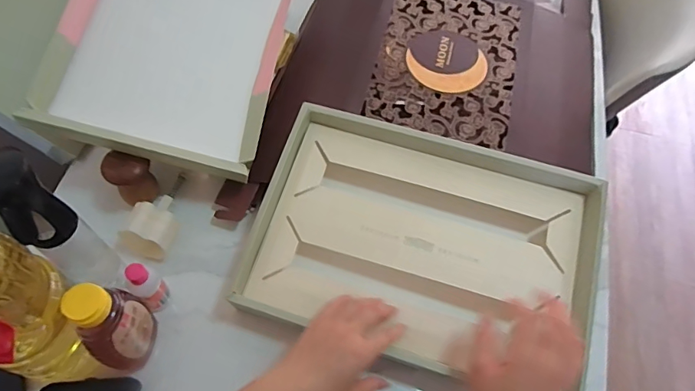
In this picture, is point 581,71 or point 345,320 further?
point 581,71

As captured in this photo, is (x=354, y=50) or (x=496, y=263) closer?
(x=496, y=263)

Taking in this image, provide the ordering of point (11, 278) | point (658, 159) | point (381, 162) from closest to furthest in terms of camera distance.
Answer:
1. point (11, 278)
2. point (381, 162)
3. point (658, 159)

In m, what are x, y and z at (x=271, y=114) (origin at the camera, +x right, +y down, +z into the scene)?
(-0.121, -0.124, 0.692)

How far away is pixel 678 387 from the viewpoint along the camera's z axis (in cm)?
124.2

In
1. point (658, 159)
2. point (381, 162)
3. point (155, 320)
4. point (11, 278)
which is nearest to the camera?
point (11, 278)

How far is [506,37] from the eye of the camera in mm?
791

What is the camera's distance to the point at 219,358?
0.541m

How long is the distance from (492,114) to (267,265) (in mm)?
410

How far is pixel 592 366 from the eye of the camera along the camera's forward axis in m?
0.549

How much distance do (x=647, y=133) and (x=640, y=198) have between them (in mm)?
293

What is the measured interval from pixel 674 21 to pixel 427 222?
1.922ft

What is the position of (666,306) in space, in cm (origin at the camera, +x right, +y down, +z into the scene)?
(93.9, 33.5, 139.3)

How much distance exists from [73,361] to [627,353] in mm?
1432

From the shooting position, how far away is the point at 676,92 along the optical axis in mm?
1847

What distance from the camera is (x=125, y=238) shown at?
55.6 centimetres

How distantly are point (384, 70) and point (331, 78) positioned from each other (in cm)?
8.5

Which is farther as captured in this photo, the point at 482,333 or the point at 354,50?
the point at 354,50

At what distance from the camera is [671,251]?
1.486 meters

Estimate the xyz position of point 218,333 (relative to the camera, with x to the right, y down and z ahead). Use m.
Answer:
(-0.169, 0.178, 0.549)

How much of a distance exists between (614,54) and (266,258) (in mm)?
780

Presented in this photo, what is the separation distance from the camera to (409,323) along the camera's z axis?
520mm

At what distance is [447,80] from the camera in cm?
72.8
